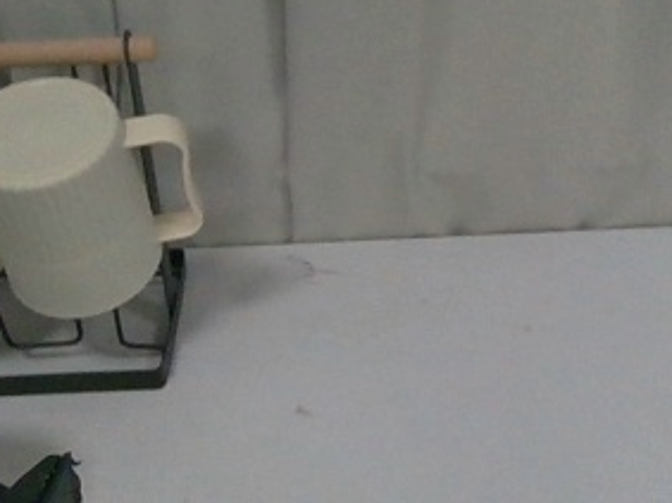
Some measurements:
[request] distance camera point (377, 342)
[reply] 0.546m.
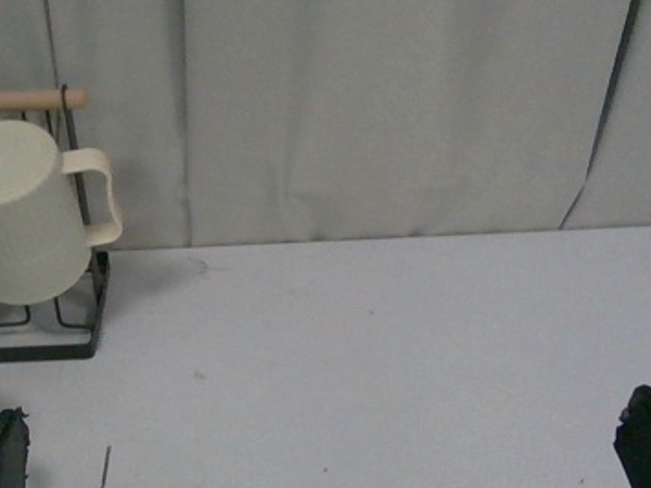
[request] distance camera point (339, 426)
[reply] 0.458m.
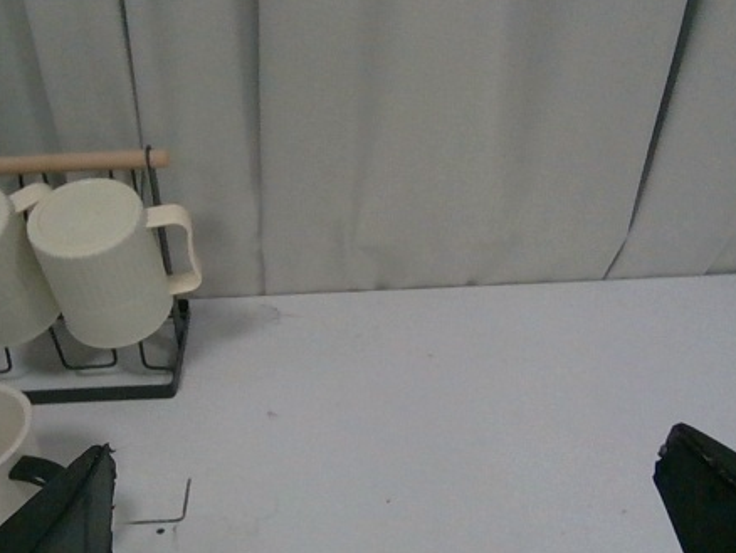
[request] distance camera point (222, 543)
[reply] 0.387m.
